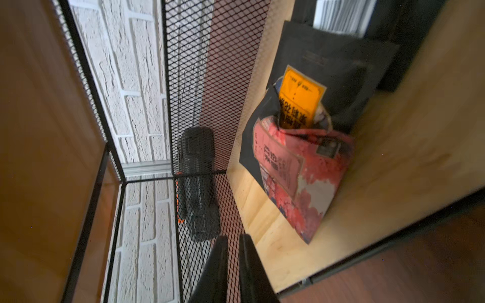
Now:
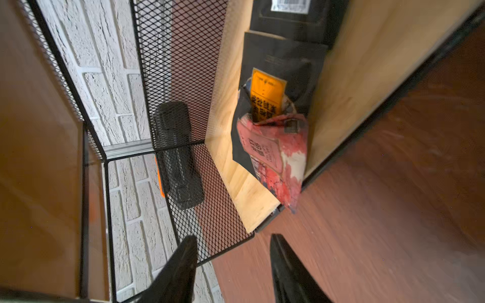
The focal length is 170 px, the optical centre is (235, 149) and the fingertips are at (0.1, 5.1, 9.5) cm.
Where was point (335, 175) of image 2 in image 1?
[407, 261]
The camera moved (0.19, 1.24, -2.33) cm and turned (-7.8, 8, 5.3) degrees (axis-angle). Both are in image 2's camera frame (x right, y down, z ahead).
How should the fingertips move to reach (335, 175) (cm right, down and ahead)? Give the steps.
Same point in image 1: (407, 261)
Lens distortion: small, but non-square pixels can throw off triangulation
Estimated depth ≈ 11.6 cm
Right of the camera = (x - centre x) * depth / focal length = (335 - 235) * 11.6 / 170 = 6.8 cm
Down from the camera = (y - centre y) * depth / focal length = (175 - 149) * 11.6 / 170 = 1.8 cm
Offset = (right, down, depth) - fingertips = (6.8, 1.8, 11.6) - (0.1, 5.1, 9.5) = (6.7, -3.3, 2.1) cm
Is that point where the fingertips would close? no
